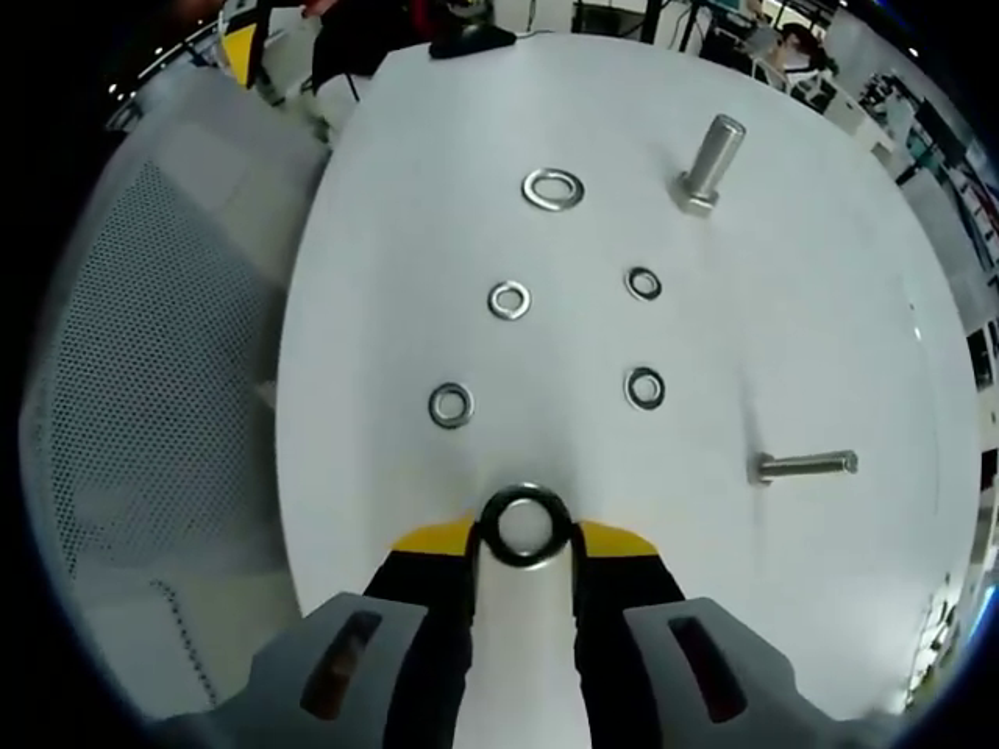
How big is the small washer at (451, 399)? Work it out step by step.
Actual size ~ 1.9 cm
Edge pixels: (451, 383), (451, 428)
Size in pixels = 428 - 383 = 45 px
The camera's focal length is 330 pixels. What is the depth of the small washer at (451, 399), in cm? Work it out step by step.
Distance from the camera = focal length * actual size / size in pixels = 330 * 1.9 / 45 = 13.9 cm
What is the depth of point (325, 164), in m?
0.20
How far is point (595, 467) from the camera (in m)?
0.12
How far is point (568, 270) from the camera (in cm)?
14.9
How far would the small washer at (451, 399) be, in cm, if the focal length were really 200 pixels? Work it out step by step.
Distance from the camera = focal length * actual size / size in pixels = 200 * 1.9 / 45 = 8.4 cm
